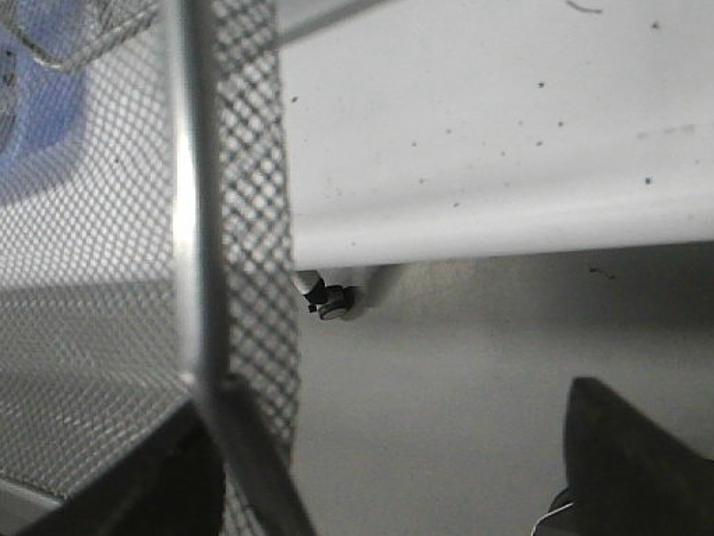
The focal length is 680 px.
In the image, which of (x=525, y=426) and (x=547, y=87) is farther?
(x=525, y=426)

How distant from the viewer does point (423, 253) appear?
222 millimetres

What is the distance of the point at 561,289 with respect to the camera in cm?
100.7

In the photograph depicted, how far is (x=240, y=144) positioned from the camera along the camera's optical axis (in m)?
0.090

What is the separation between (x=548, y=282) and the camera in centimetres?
102.4

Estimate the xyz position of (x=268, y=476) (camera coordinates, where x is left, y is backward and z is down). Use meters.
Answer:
(0.011, -0.088, 0.026)

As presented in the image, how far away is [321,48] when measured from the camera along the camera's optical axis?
0.252 metres

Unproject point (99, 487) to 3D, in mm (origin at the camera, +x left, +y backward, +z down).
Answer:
(31, -86, 27)

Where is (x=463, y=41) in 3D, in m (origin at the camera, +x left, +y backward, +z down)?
(-0.032, -0.207, -0.069)

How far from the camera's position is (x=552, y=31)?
0.608ft

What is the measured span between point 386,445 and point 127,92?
1.011 m

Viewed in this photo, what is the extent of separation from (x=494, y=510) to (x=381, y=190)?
984 millimetres

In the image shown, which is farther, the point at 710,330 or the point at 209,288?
the point at 710,330

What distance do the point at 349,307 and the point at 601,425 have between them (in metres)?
1.240

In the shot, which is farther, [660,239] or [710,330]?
[710,330]

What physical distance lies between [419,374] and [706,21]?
108.7 cm

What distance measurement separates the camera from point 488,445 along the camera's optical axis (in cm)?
110.7

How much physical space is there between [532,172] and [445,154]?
0.031m

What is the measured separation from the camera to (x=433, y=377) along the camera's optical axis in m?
1.193

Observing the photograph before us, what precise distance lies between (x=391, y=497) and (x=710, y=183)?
118.0 centimetres

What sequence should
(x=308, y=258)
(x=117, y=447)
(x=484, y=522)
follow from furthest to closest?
1. (x=484, y=522)
2. (x=117, y=447)
3. (x=308, y=258)

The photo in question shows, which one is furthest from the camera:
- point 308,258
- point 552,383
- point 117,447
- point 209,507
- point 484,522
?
point 484,522

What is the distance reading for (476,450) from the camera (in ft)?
3.693
